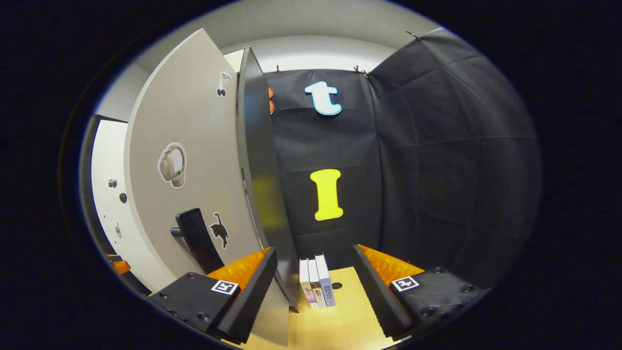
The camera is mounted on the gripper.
Query: I need to know: is the spot at pixel 295,108 nearer the camera than the spot at pixel 430,152 is? Return a boolean.
Result: False
Query: Tell me how far into the scene the spot at pixel 388,186 sits, measured from the camera. Round it. Spell it out.
Result: Seventy-eight centimetres.
Query: Judging from the image, how far is the spot at pixel 388,186 from the spot at pixel 295,108? Round it. Spell it out.
Result: Sixty-nine centimetres.
Query: i need the depth for the spot at pixel 361,82
Round it. Spell it out.
Result: Eighty-one centimetres.
Query: Who's closer to the camera, the spot at pixel 254,223 or the spot at pixel 348,244?
Result: The spot at pixel 254,223.
